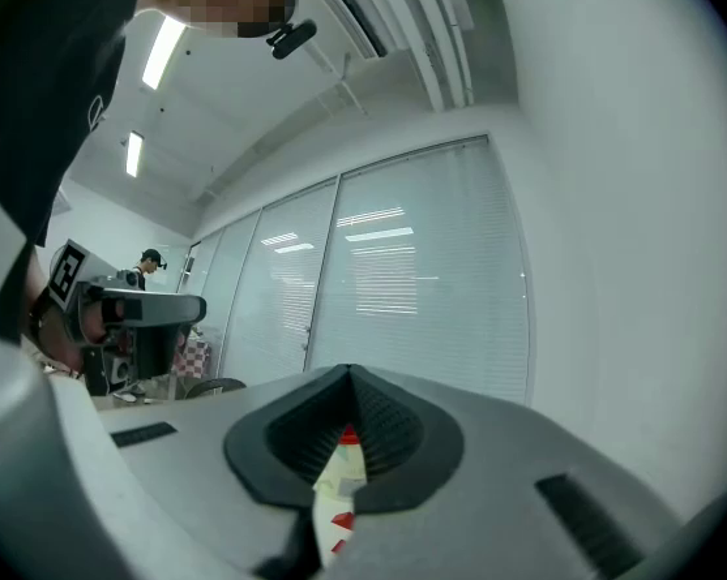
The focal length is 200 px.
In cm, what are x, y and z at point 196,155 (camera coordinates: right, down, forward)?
(-281.1, -222.5, 216.6)

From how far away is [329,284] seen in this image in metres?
1.195

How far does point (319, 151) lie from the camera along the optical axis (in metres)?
1.681

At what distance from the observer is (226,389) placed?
1287 millimetres

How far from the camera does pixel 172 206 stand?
3.000m

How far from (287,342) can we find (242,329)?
651 millimetres

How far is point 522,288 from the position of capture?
0.693m

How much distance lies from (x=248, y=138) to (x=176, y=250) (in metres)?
3.163

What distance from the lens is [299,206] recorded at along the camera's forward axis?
1.606 m

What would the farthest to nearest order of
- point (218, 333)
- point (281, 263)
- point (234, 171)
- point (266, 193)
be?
point (234, 171), point (266, 193), point (218, 333), point (281, 263)

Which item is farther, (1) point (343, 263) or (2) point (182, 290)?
(2) point (182, 290)

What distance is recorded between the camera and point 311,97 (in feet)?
4.898

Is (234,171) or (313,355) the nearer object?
(313,355)

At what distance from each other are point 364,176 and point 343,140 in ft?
2.112

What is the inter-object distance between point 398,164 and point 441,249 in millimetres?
717

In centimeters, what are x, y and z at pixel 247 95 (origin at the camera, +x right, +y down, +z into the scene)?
(-131.1, -222.6, 138.2)

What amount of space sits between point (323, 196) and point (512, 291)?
4.717 ft

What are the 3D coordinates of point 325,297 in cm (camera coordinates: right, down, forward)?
(-23.0, 5.0, 118.3)

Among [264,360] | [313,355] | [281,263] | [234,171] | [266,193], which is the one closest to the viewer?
[313,355]

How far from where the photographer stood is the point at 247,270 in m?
1.760

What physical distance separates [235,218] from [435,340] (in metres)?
2.837

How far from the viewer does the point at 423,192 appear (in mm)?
1030

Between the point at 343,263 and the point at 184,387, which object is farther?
the point at 184,387
